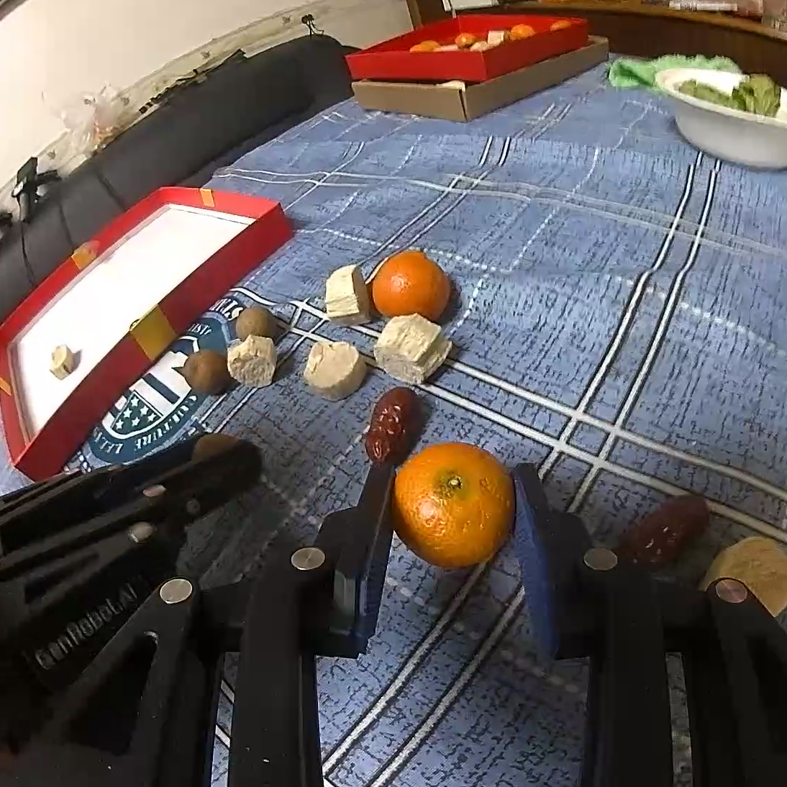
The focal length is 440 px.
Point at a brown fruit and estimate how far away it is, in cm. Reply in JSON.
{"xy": [206, 371], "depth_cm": 19.5}
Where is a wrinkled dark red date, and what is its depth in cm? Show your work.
Position in the image: (393, 426)
Edge pixels: (371, 419), (418, 433)
Size in the image = √((418 - 371)² + (433 - 419)²) = 49 px
Real size ≈ 1.8 cm
Distance = focal length · real size / size in the image = 440 · 1.8 / 49 = 16.2 cm
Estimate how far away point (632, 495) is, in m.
0.134
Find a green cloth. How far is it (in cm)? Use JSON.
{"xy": [626, 72], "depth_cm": 40.1}
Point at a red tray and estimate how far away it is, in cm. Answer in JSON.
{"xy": [390, 59], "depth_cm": 43.1}
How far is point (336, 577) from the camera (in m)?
0.071
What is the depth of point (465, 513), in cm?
9.7
